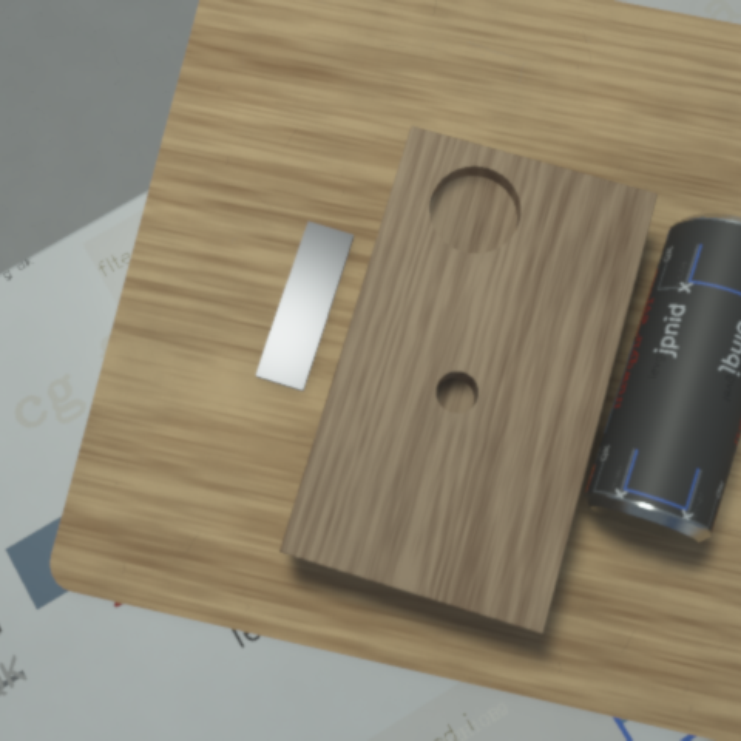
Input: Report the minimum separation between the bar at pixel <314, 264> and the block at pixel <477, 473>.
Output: 14 mm.
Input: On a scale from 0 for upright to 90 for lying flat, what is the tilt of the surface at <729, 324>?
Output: 84°.
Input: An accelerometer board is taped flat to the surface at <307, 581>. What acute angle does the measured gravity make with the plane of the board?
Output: 90°.
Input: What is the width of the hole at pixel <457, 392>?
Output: 18 mm.
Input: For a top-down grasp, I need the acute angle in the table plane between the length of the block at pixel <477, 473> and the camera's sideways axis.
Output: 73°.
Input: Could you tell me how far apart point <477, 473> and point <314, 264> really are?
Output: 128 mm.
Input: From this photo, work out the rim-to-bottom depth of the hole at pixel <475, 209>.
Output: 11 mm.
